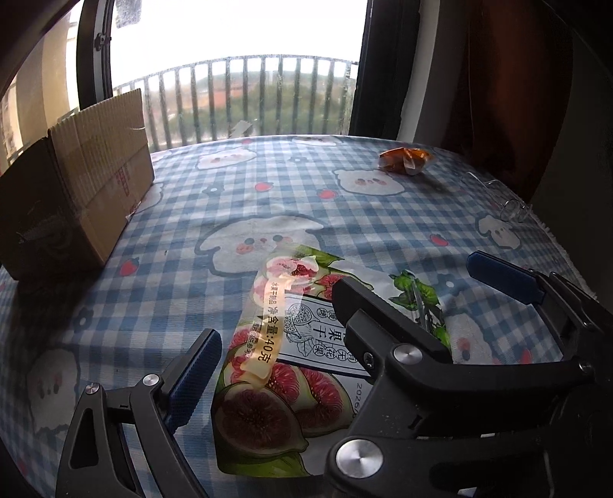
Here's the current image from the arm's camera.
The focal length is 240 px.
How far is the spot at x=456, y=94 from where the picture was taken, in inches? No need to be exact. Digits only.
Answer:
16
i need the depth for the spot at x=258, y=367
Report lengths in inches. No need to be exact. Digits only.
Answer:
4
I want to know how far the spot at x=176, y=261 is from the camera. Report lengths in inches. No need to be exact. Digits only.
Answer:
7
Find the distance between the spot at x=354, y=375 and the camera. Report lengths in inches. No need to be exact. Digits only.
Answer:
4
In this picture, how far from the camera is the spot at x=395, y=284, in inches? No need to be exact. Digits only.
Answer:
7
What distance separates the spot at x=395, y=284 from the spot at x=354, y=375, in inches? No need to be exact. Digits only.
Answer:
4
